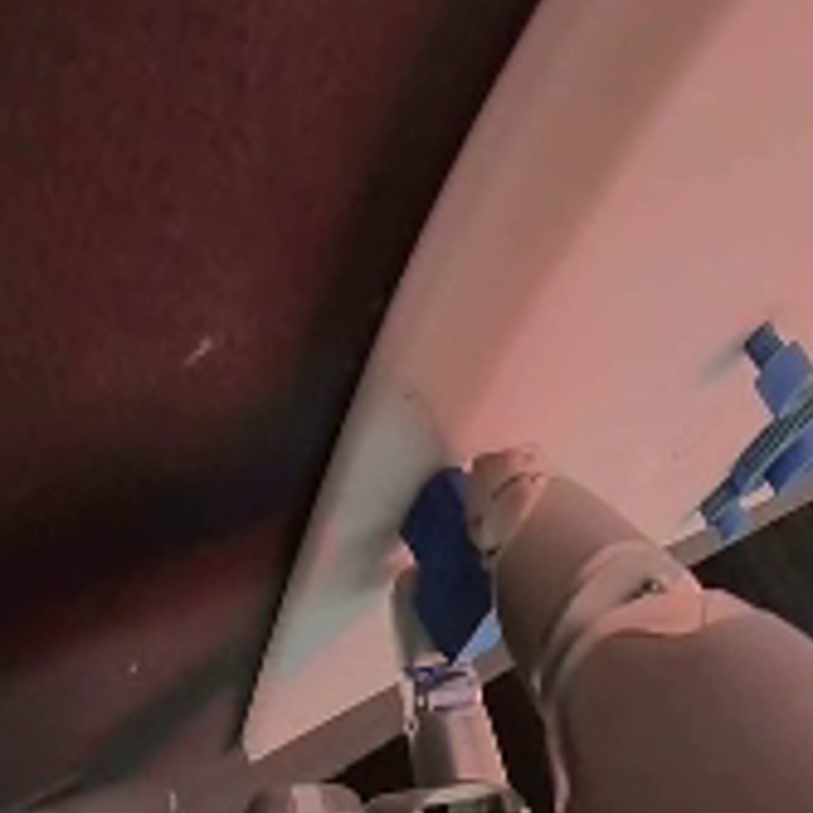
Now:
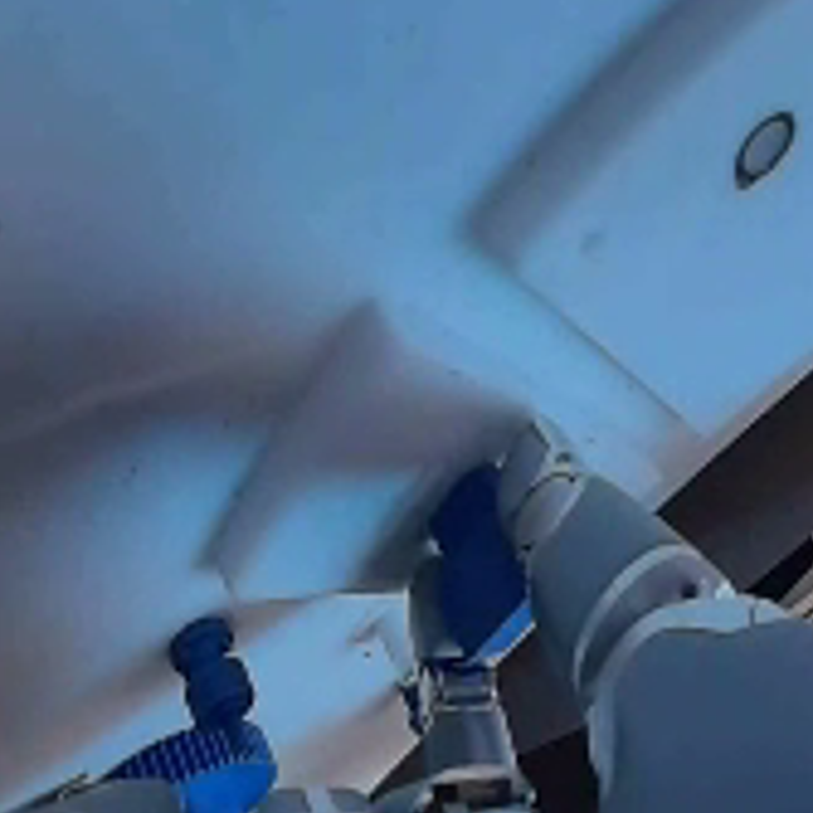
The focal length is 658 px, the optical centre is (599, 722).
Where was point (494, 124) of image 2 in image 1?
out of view
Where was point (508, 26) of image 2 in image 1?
out of view
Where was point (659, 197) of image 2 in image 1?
out of view
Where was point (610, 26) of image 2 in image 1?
out of view
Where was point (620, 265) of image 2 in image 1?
out of view
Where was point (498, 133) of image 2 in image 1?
out of view
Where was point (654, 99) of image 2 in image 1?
out of view
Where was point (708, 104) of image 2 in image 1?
out of view
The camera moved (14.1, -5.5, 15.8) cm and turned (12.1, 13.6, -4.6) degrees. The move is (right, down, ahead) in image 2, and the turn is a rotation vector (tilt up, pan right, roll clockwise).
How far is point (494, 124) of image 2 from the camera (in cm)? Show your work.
Same point in image 1: out of view, so can't triangulate
Depth by eye ≈ 7.1 cm
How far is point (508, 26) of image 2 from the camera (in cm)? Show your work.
Same point in image 1: out of view, so can't triangulate
Depth by eye ≈ 6.0 cm
